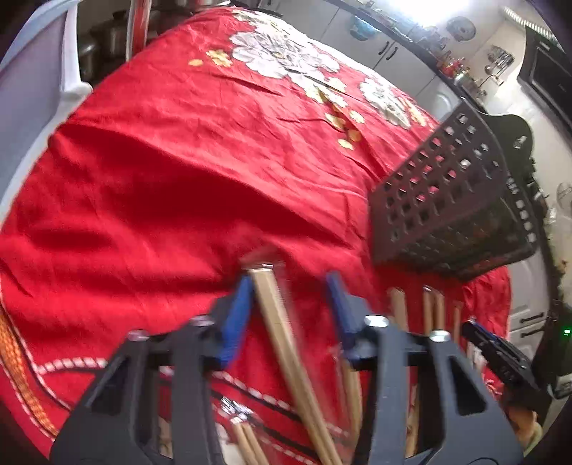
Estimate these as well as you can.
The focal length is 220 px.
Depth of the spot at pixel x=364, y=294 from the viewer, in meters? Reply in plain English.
The distance between the lens and the spot at pixel x=364, y=294 is 0.137 m.
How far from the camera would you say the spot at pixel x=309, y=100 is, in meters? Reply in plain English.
The distance from the camera to the spot at pixel x=309, y=100 is 0.210 m.
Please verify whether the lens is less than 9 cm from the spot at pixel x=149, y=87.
no
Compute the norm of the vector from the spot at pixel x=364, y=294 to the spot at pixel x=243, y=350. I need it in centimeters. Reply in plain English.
The spot at pixel x=364, y=294 and the spot at pixel x=243, y=350 sit about 8.5 cm from each other.
